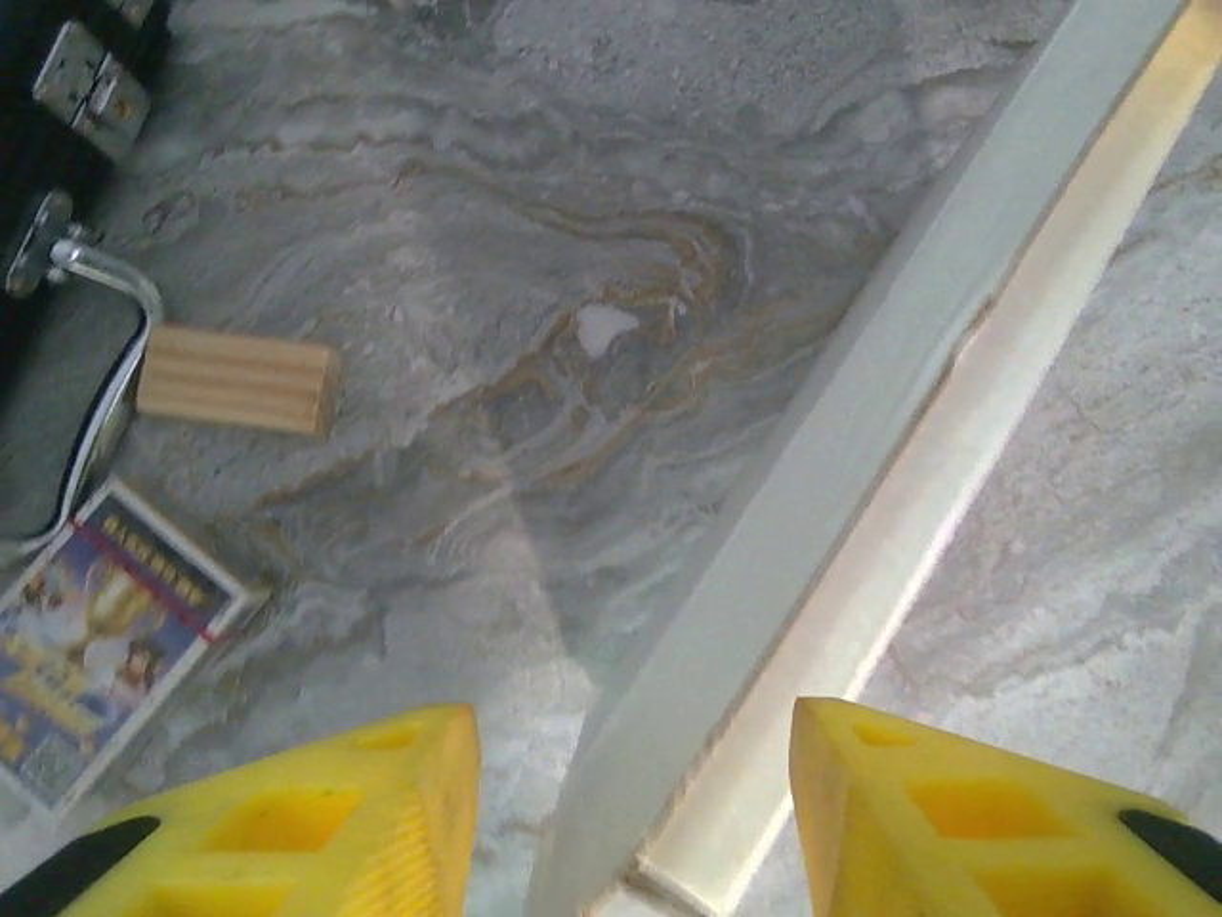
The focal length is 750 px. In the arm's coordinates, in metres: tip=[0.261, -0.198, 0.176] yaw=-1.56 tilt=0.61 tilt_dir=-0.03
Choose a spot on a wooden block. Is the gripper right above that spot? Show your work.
Wooden block: pixel (239, 379)
Spot straight below the gripper: (619, 642)
Error right in the image ≈ -0.125 m
Error up in the image ≈ 0.085 m
Image right, in the arm's axes = (cos(yaw), sin(yaw)) = (cos(-1.56), sin(-1.56)) = (0.011, -1.000)
Image up, in the arm's axes = (-sin(yaw), cos(yaw)) = (1.000, 0.011)
Move = error right × image right + error up × image up = -0.125 × (0.011, -1.000) + 0.085 × (1.000, 0.011) = (0.084, 0.126) m
Target = tip + move = (0.261, -0.198) + (0.084, 0.126) = (0.345, -0.072) m
Length of the move = √(0.084² + 0.126²) = 0.151 m
Lined up (within 0.02 m)? 0.151 ≥ 0.02, so no
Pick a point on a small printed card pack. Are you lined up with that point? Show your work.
Small printed card pack: pixel (96, 640)
Spot straight below the gripper: (619, 642)
Error right in the image ≈ -0.162 m
Error up in the image ≈ 0.001 m
Image right, in the arm's axes = (cos(yaw), sin(yaw)) = (cos(-1.56), sin(-1.56)) = (0.011, -1.000)
Image up, in the arm's axes = (-sin(yaw), cos(yaw)) = (1.000, 0.011)
Move = error right × image right + error up × image up = -0.162 × (0.011, -1.000) + 0.001 × (1.000, 0.011) = (-0.001, 0.162) m
Target = tip + move = (0.261, -0.198) + (-0.001, 0.162) = (0.260, -0.036) m
Length of the move = √((-0.001)² + 0.162²) = 0.162 m
Lined up (within 0.02 m)? 0.162 ≥ 0.02, so no
